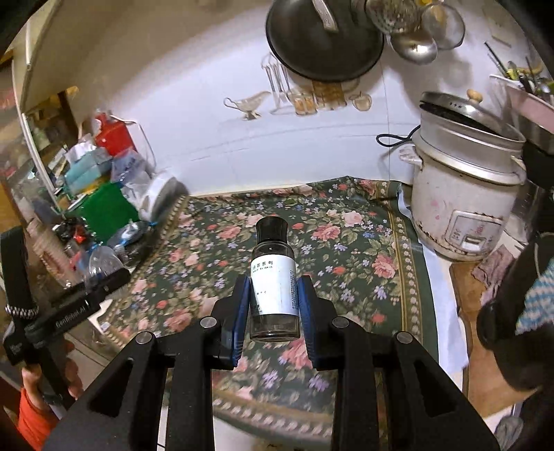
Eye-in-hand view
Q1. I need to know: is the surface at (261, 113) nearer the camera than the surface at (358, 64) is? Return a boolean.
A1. False

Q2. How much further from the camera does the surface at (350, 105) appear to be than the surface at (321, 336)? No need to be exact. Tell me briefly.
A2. Around 34 cm deeper.

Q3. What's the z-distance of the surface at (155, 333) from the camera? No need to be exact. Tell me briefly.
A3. Maybe 36 cm.

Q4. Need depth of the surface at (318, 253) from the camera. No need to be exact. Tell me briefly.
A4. Depth: 43 cm.

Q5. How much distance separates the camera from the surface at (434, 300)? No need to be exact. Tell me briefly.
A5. Somewhere near 27 cm.

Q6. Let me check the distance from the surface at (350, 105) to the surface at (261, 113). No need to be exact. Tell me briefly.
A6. Approximately 22 cm.

